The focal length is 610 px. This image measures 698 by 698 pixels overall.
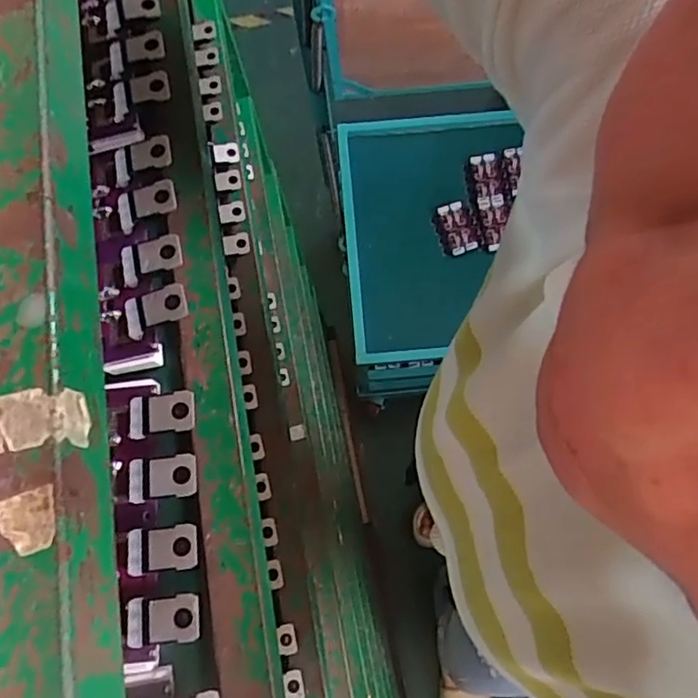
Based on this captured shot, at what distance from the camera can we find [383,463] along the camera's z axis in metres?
1.35

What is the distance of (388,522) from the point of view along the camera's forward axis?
4.303 ft

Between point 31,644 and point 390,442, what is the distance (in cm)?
128.6

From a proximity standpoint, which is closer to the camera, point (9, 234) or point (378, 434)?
point (9, 234)

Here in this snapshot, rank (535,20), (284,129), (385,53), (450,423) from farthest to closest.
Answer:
(284,129) → (385,53) → (450,423) → (535,20)

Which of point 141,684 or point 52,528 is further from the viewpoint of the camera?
point 141,684

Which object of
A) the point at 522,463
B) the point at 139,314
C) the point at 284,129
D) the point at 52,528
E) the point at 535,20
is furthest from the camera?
the point at 284,129

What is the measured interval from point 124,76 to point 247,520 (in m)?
0.21

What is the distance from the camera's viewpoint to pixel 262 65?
159.6 cm

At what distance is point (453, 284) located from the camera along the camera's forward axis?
46.93 inches

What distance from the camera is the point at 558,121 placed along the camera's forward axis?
8.54 inches

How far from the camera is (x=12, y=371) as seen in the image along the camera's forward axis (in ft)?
0.36

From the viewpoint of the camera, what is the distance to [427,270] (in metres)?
1.21

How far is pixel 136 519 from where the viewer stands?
23.4 cm

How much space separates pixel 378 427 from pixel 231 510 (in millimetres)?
1143

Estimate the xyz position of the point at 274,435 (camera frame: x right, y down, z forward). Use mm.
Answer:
(-48, 55, 388)

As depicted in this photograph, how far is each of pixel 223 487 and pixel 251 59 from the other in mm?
1611

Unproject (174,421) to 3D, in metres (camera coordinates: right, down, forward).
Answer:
(-0.067, 0.028, 0.237)

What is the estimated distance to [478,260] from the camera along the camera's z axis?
47.19 inches

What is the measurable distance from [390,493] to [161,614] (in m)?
1.15

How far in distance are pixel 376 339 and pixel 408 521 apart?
0.43 metres

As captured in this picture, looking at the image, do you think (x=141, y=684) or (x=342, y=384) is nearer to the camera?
(x=141, y=684)

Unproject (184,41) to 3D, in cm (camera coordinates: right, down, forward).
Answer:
(-8.3, -15.6, 31.2)
